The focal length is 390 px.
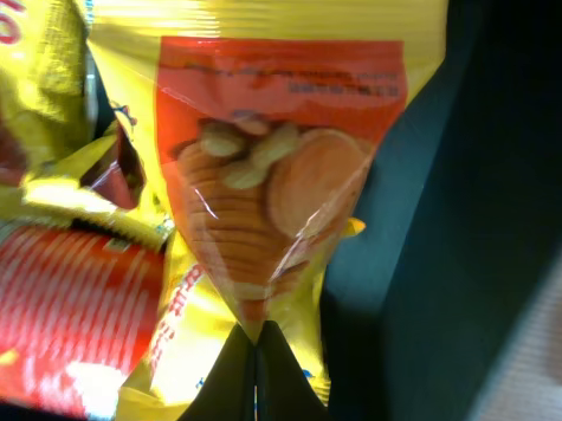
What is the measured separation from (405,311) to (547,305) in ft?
0.267

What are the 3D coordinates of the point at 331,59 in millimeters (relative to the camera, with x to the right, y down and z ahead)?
(9, -28, 72)

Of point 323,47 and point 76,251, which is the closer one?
point 323,47

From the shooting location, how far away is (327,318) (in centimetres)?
18.7

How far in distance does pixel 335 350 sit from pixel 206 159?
0.472ft

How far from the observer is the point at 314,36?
71 millimetres

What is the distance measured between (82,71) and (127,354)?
103 mm

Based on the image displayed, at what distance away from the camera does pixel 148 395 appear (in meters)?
0.104

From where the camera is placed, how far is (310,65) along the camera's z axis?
0.071m

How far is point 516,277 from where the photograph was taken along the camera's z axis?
10.5 cm

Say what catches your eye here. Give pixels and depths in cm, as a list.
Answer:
- can (15,308): 11.3 cm
- box wall (466,212): 13.4 cm

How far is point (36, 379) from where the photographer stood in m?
0.115

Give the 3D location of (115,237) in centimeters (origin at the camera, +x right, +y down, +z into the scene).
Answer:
(-6.1, 1.0, 13.7)

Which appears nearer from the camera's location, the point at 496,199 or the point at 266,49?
the point at 266,49

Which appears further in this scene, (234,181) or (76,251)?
(76,251)

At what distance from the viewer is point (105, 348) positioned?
0.114 m

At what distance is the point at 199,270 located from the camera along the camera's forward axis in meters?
0.097

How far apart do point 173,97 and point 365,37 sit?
0.037 meters
